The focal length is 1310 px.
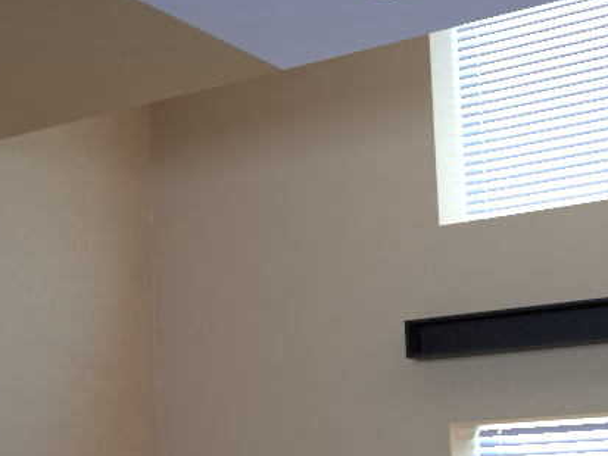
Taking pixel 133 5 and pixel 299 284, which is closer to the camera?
pixel 133 5

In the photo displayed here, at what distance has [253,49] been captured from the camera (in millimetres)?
6023

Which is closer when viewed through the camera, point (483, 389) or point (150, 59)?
point (150, 59)

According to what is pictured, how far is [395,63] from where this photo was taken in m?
7.95

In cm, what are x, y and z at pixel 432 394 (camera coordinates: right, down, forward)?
(73, 96, 747)

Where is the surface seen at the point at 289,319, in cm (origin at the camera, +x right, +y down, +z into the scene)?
(-9, 57, 805)

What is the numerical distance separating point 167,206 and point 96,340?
3.66 feet

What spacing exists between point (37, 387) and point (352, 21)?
311 cm

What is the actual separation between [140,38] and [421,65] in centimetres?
248

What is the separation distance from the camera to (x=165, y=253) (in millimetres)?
8630

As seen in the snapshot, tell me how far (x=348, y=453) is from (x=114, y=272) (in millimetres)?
1921

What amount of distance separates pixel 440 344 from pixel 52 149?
104 inches

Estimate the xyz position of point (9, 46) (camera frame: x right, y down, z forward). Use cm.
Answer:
(-131, -81, 583)

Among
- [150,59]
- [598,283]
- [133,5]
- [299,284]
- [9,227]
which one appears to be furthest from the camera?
[299,284]

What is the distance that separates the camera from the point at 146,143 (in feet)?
28.9

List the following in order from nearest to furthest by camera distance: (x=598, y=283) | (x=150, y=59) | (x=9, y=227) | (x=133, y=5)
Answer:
(x=133, y=5)
(x=150, y=59)
(x=598, y=283)
(x=9, y=227)

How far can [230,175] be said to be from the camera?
8457 millimetres

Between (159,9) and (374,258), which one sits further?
(374,258)

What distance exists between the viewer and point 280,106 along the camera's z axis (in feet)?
27.3

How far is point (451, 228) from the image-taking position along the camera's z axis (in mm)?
7578

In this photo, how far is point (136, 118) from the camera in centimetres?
876

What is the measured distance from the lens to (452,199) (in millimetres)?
7836

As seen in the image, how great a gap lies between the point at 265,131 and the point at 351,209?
0.84 m
